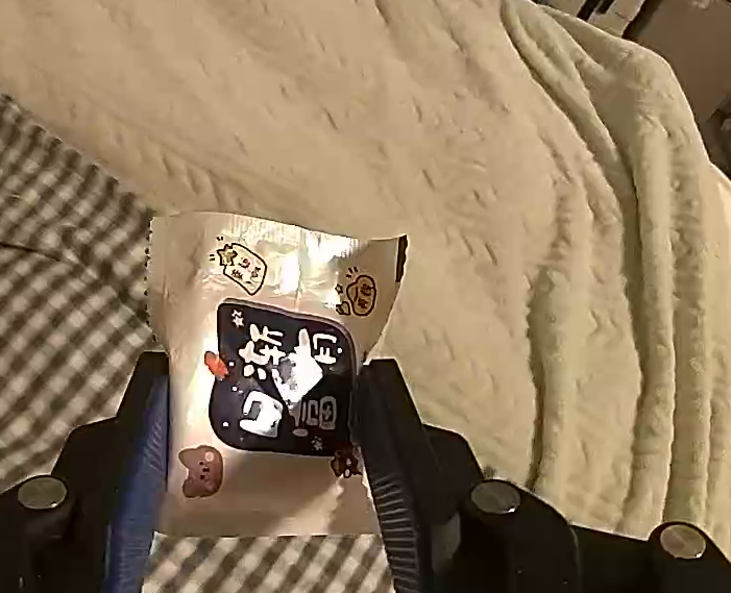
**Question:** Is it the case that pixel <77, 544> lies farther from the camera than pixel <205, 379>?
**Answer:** no

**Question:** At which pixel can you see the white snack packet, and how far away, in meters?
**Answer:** <279, 373>, 0.114 metres

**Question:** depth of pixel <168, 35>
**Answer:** The z-distance from the camera to pixel <168, 35> is 0.495 metres.

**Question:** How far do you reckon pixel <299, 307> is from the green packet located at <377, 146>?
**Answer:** The camera can't see the green packet from here.

